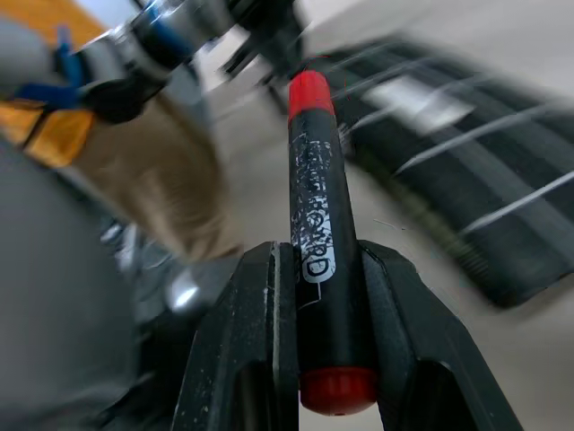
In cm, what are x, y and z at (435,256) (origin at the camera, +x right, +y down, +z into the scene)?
(8.0, 2.2, 18.5)

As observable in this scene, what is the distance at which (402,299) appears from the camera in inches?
2.56

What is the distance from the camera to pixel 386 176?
0.220 m

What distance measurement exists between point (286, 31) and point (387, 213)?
155 millimetres

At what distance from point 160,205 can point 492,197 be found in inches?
31.04

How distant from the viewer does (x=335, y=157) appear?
105 millimetres

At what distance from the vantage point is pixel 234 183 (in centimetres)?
32.6

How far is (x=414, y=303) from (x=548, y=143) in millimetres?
169

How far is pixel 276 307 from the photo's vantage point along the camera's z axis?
6.6cm

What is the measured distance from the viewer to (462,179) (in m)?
0.188

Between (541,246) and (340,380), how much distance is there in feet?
0.466

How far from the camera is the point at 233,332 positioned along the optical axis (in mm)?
60

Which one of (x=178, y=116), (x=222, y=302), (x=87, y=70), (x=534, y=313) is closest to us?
(x=222, y=302)

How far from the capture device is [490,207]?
17.4 centimetres

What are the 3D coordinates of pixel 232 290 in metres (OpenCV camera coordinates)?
(-0.010, 0.015, 0.069)

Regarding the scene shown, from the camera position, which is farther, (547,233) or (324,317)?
(547,233)

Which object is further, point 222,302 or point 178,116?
point 178,116

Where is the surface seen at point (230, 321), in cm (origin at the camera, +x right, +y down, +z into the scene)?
(-0.9, 1.9, 6.2)

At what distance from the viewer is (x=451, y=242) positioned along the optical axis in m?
0.180

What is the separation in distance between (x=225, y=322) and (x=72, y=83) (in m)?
0.364

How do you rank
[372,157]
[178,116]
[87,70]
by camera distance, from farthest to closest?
1. [178,116]
2. [87,70]
3. [372,157]

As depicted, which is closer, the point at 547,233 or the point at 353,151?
the point at 547,233
